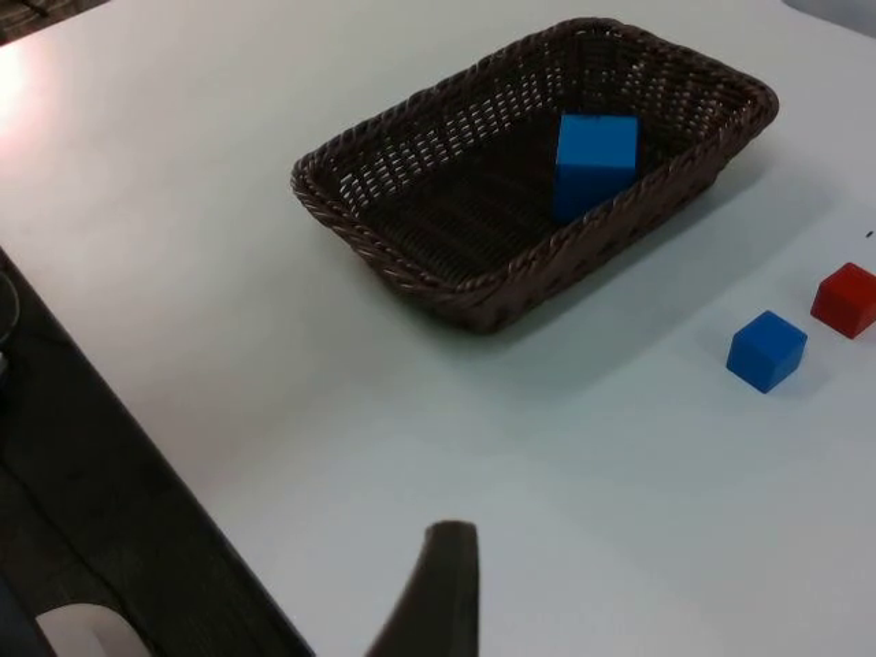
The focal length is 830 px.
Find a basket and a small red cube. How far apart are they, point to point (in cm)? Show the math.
Basket: at (398, 267), depth ≈ 47.5 cm
Small red cube: at (847, 296), depth ≈ 48.9 cm
Gap in the image plane ≈ 26.1 cm
Depth gap = 48.9 − 47.5 = 1.4 cm
Total distance = √(gap in the image plane² + depth gap²) = √(26.1² + 1.4²) = 26.1 cm
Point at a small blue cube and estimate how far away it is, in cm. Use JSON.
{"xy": [767, 351], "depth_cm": 46.6}
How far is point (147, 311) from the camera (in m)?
0.56
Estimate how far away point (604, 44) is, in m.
0.64
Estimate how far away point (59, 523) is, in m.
1.37
